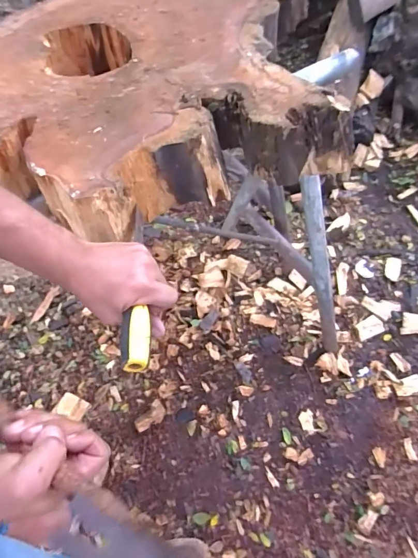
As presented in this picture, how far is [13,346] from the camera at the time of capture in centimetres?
138.4

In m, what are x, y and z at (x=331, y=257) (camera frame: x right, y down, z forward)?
(0.497, -0.087, 1.450)

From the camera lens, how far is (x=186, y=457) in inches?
44.98

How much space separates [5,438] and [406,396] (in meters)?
1.216

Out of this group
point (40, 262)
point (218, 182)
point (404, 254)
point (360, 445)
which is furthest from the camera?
point (404, 254)

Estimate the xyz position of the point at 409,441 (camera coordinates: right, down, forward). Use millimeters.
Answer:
(625, 506, 1113)

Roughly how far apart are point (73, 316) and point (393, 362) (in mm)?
1205

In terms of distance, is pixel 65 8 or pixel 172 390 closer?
pixel 65 8

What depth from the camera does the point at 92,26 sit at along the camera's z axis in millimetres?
690

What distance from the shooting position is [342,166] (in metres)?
0.558

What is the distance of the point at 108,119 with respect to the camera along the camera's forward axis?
52.5 centimetres

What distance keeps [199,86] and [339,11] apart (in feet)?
5.238

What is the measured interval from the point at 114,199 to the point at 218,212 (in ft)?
3.877

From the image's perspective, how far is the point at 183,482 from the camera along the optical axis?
3.624 ft

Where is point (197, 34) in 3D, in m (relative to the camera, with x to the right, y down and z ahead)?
(-0.020, -0.434, 0.635)

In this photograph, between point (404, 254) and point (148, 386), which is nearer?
point (148, 386)

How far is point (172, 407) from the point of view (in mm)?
1210

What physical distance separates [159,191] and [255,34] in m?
0.353

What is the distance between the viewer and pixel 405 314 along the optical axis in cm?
131.3

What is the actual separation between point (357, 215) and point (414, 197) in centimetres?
26.9

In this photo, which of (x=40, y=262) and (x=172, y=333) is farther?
(x=172, y=333)

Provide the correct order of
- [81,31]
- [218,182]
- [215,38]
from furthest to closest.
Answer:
[81,31]
[215,38]
[218,182]

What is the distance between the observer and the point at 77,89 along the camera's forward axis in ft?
1.866
